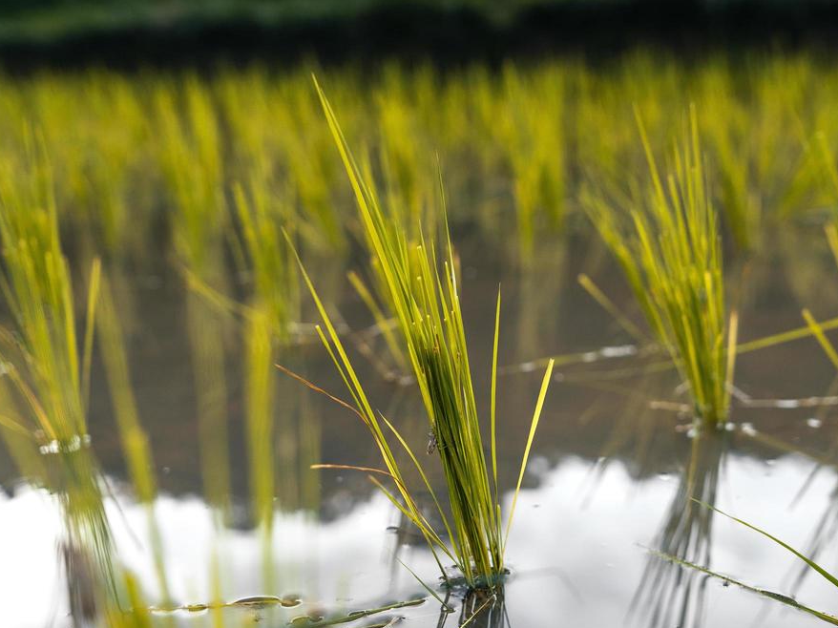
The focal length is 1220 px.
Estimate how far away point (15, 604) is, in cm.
65.6
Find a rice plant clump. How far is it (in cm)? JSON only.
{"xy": [438, 386], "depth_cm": 60.7}
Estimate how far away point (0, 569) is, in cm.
69.0
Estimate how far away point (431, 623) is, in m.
0.629
